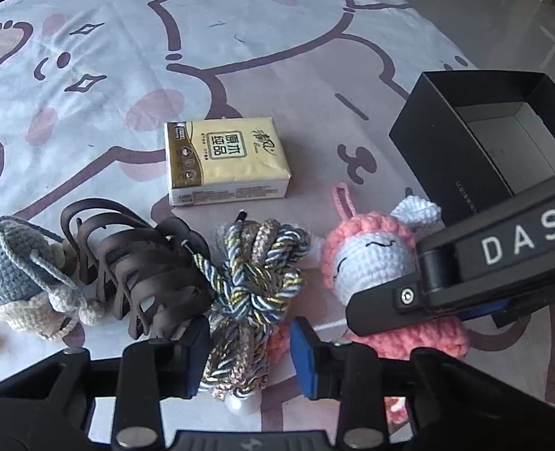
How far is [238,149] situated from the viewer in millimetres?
235

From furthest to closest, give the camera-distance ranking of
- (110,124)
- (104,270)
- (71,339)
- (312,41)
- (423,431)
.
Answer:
1. (312,41)
2. (110,124)
3. (71,339)
4. (104,270)
5. (423,431)

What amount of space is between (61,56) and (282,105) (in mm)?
221

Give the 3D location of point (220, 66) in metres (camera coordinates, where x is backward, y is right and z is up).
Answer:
(-0.314, -0.048, 0.140)

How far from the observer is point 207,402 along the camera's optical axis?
18.7 cm

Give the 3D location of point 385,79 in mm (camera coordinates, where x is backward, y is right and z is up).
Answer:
(-340, 105, 139)

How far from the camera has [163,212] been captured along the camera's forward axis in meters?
0.236

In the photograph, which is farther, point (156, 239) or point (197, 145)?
point (197, 145)

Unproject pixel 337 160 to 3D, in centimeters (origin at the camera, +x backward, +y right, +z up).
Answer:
(-28.0, 4.4, 4.8)

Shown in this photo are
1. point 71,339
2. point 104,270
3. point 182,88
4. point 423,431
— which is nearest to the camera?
point 423,431

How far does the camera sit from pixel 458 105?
0.298 m

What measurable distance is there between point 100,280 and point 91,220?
32 millimetres

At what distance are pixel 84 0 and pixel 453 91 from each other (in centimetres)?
40.9

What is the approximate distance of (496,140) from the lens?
329 millimetres

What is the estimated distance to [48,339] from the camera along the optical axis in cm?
18.1

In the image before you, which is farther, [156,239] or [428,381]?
[156,239]

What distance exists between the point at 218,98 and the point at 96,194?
123mm

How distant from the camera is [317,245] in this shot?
0.240m

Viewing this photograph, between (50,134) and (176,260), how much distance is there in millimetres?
176

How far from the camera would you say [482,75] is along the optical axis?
0.273 metres

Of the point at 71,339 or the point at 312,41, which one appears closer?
the point at 71,339

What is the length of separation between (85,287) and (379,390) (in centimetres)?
18.2

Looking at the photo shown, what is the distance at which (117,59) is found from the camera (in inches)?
12.03
